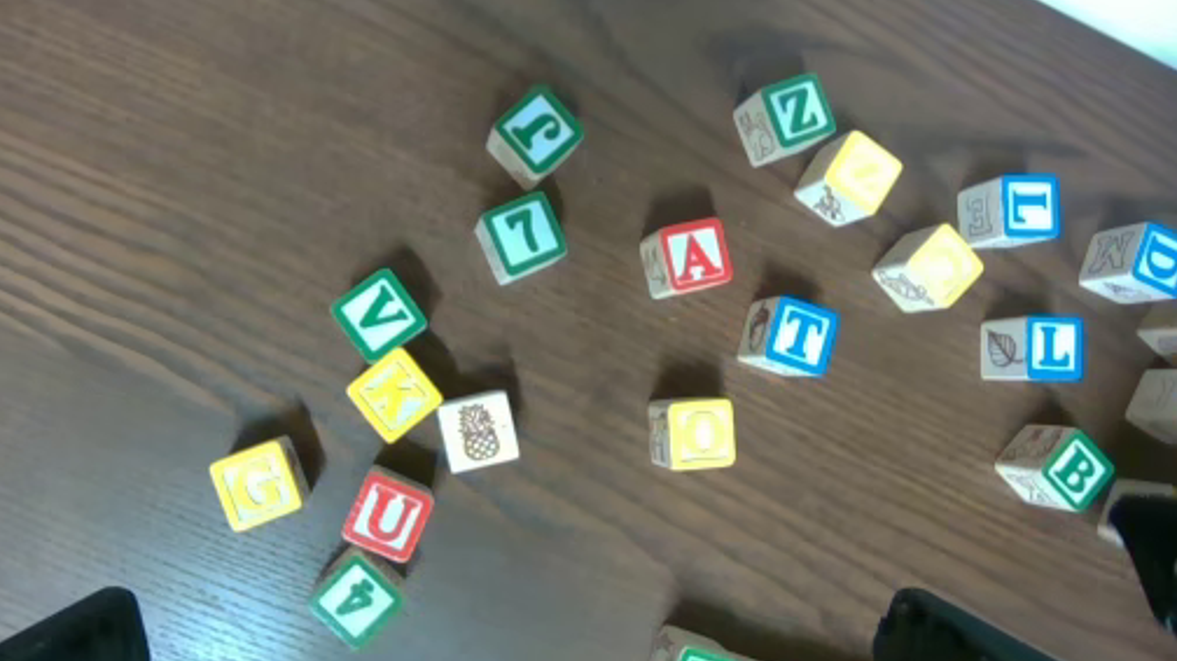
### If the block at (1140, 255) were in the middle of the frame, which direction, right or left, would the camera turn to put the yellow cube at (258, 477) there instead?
left

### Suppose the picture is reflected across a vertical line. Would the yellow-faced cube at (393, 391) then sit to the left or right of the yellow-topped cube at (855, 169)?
right

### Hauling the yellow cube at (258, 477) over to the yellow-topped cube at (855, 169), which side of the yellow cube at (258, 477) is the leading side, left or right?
right

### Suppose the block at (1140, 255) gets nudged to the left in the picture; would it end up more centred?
yes

